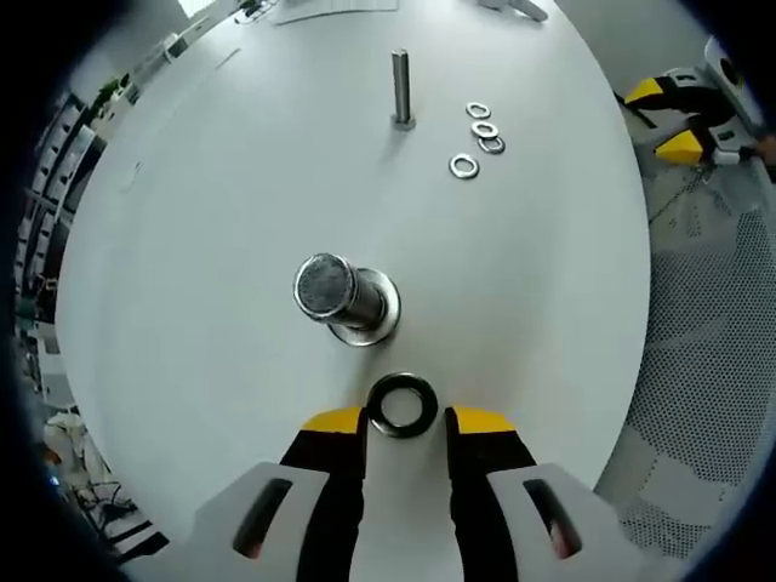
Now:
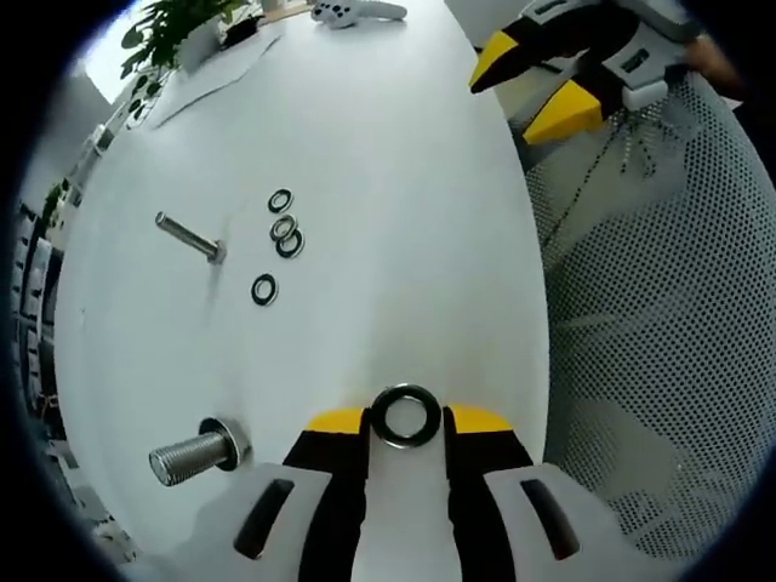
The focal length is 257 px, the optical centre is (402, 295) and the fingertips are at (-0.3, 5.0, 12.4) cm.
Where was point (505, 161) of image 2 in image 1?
[630, 164]
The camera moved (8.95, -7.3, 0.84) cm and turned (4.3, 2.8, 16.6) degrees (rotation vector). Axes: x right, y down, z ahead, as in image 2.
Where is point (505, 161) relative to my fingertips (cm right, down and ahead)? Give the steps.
In image 1: (630, 164)
Lens distortion: too large to triangulate
Depth by eye ≈ 15.4 cm
Right of the camera ≈ 7.2 cm
Down from the camera ≈ -9.5 cm
From the fingertips = (right, down, depth) − fingertips = (7.2, -9.5, 15.4) − (-0.3, 5.0, 12.4) = (7.5, -14.5, 3.0) cm
Is that point where the fingertips would close? no
